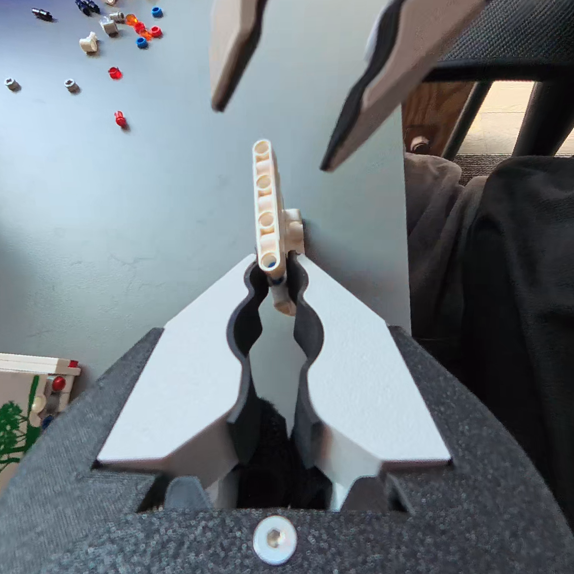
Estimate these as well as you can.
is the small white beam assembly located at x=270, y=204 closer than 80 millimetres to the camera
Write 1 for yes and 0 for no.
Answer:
0
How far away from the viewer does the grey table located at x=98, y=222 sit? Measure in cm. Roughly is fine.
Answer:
Depth: 20 centimetres.
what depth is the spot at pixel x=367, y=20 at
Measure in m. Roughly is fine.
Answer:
Roughly 0.24 metres.
